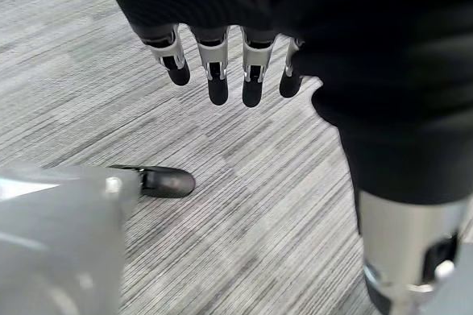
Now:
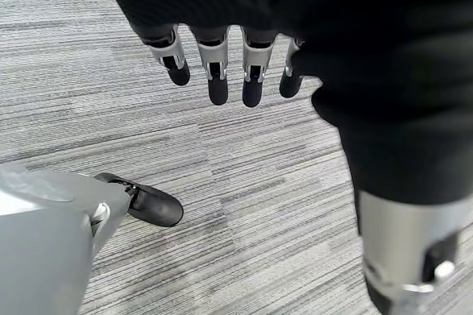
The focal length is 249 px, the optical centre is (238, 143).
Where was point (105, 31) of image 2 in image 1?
[60, 40]
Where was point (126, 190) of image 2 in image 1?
[136, 172]
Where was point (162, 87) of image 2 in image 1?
[133, 76]
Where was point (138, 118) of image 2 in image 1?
[121, 110]
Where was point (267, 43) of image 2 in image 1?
on the gripper
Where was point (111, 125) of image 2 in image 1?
[99, 124]
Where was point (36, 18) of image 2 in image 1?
out of view
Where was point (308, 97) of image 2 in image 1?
hidden
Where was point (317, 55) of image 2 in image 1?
on the gripper
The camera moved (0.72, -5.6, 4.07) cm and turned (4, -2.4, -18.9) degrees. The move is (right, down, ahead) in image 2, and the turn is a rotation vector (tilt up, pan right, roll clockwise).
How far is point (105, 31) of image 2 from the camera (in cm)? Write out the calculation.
Same point in image 1: (60, 40)
Lens distortion: small
With the camera's turn undone = (60, 40) rotated by (-4, 2.4, 18.9) degrees = (118, 15)
Parallax in y = 15 - 31 = -16 px
Pixels from centre = 15 - 143 = -128 px
Depth = (focal length * move down - pixels from centre * move ahead) / parallax = (249 * (-5.6) - (-128) * 4.07) / (-16) = (-1394.4 - (-520.96)) / (-16) = -873.44 / (-16) = 54.6 cm
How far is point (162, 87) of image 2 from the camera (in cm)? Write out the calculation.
Same point in image 1: (133, 76)
Lens distortion: small
With the camera's turn undone = (133, 76) rotated by (-4, 2.4, 18.9) degrees = (170, 67)
Parallax in y = 67 - 87 = -20 px
Pixels from centre = 67 - 143 = -76 px
Depth = (focal length * move down - pixels from centre * move ahead) / parallax = (249 * (-5.6) - (-76) * 4.07) / (-20) = (-1394.4 - (-309.32)) / (-20) = -1085.08 / (-20) = 54.3 cm
